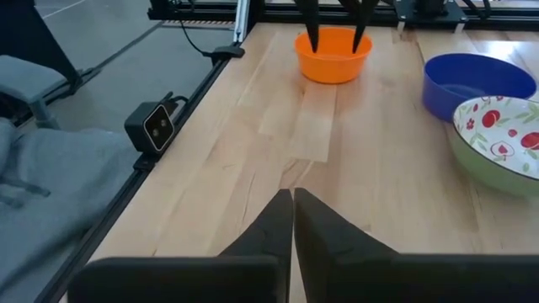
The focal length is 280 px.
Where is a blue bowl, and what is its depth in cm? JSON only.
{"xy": [465, 76], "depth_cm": 38.3}
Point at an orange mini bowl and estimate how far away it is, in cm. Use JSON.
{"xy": [332, 66], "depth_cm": 39.3}
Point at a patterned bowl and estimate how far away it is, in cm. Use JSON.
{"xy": [494, 134], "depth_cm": 29.6}
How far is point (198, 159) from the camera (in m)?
0.323
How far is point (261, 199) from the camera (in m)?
0.278
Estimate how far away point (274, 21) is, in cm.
61.6
